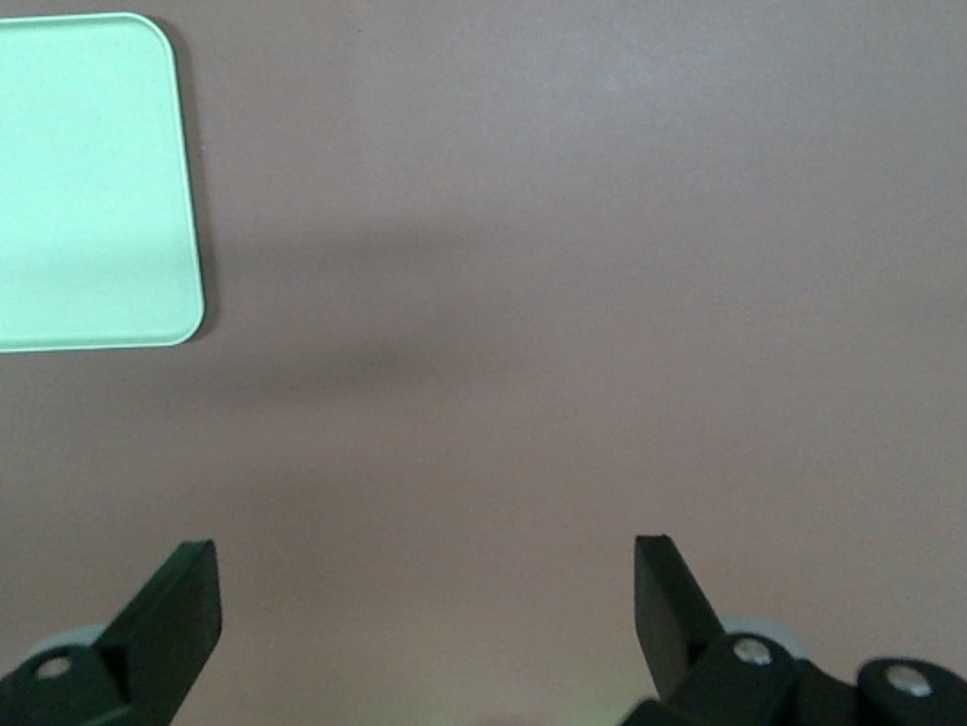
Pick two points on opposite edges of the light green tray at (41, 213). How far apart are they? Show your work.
True span ≈ 26.8 cm
Edges: (30, 19), (44, 348)
Span in the image = √((44 − 30)² + (348 − 19)²) = 329 px
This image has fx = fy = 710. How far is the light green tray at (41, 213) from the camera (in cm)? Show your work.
Depth = focal length × true span ÷ span in the image = 710 × 26.8 ÷ 329 = 57.8 cm
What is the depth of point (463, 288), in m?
0.587
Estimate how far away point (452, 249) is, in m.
0.580
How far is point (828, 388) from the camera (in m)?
0.597
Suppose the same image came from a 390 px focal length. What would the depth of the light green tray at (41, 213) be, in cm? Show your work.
Depth = focal length × true span ÷ span in the image = 390 × 26.8 ÷ 329 = 31.8 cm
